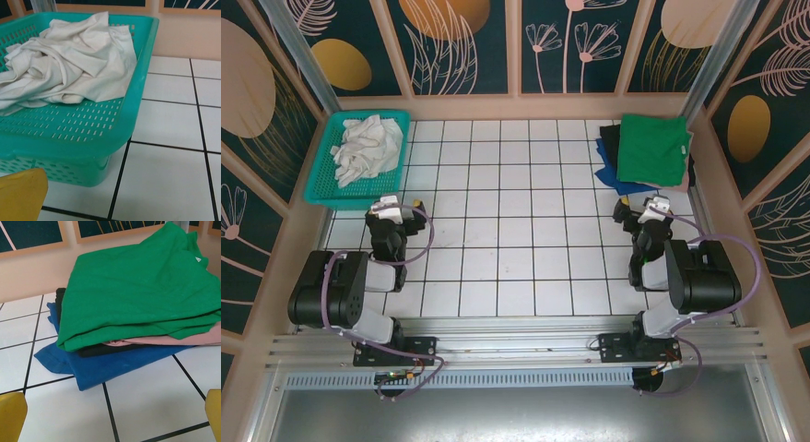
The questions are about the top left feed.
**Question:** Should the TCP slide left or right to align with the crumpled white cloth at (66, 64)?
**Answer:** left

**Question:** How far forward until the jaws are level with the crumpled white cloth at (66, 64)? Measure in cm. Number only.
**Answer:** 19.5

